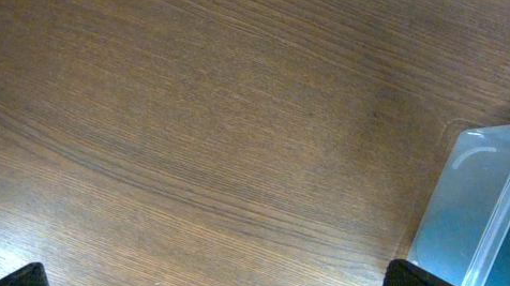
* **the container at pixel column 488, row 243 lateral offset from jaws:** 156 millimeters to the right
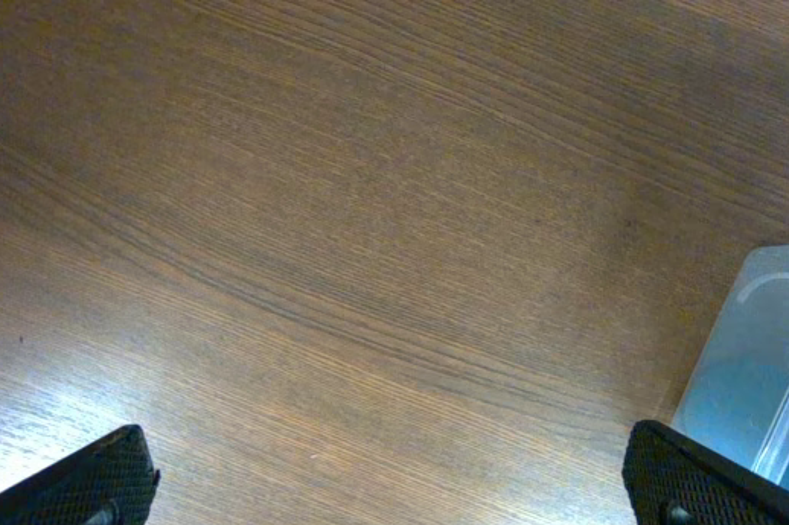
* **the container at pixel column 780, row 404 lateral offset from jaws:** 165 millimeters to the right
